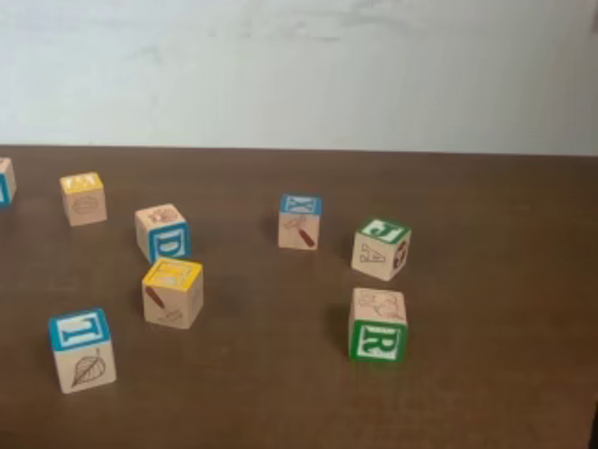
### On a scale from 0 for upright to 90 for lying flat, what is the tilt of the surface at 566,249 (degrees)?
90 degrees

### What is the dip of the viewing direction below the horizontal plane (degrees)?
30 degrees

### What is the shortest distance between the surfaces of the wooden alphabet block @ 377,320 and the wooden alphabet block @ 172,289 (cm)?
9.4 cm

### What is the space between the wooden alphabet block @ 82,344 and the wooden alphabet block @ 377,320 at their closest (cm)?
13.5 cm

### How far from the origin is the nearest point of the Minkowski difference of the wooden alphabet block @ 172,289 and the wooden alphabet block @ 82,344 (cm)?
3.5 cm

